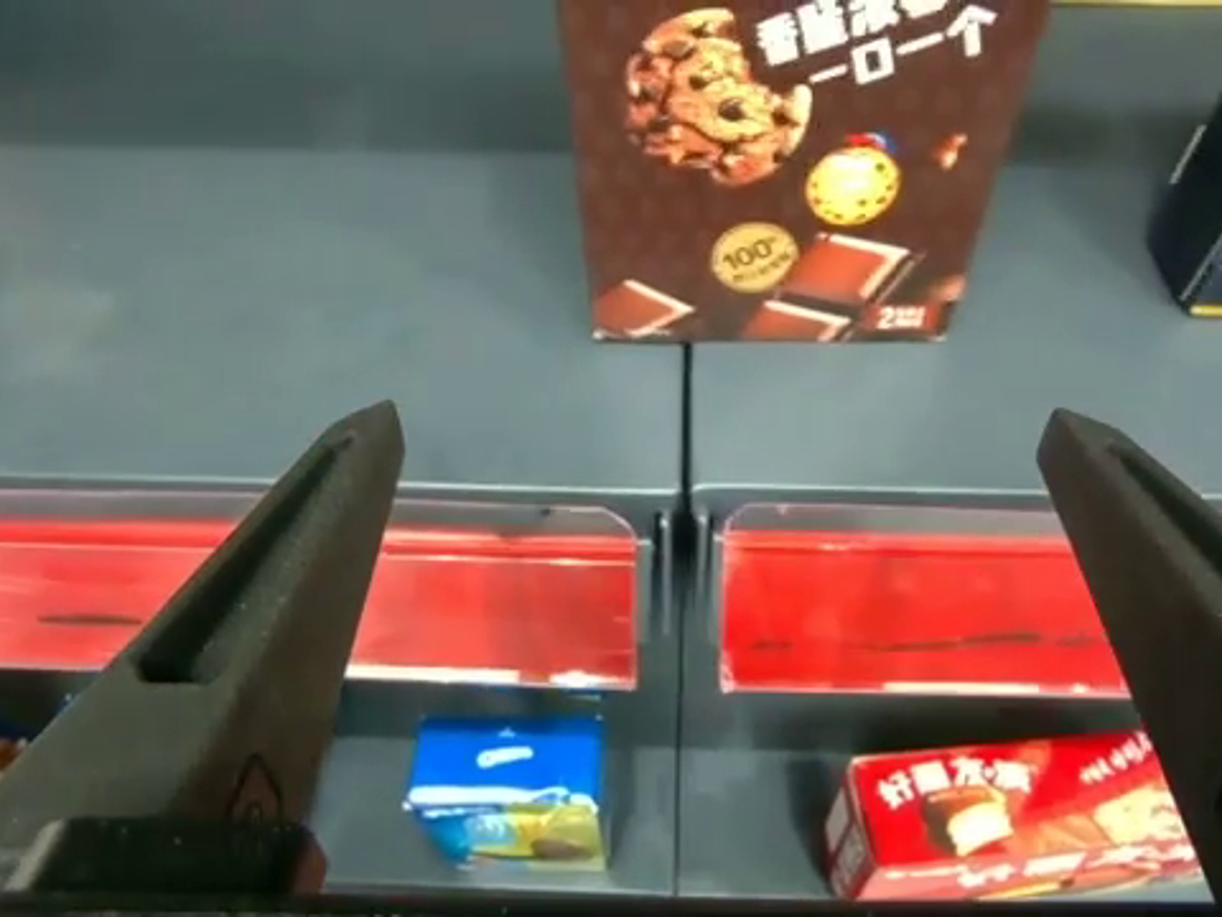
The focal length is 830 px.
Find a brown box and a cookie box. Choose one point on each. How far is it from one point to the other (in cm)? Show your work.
Brown box: pixel (793, 126), depth ≈ 17.2 cm
Cookie box: pixel (1019, 818), depth ≈ 43.1 cm
Offset in the image plane ≈ 30.2 cm
Depth offset = 43.1 - 17.2 = 25.9 cm
Total distance = √(offset in the image plane² + depth offset²) = √(30.2² + 25.9²) = 39.8 cm
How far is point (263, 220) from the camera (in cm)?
25.1
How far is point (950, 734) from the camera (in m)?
0.570
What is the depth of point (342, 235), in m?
0.247
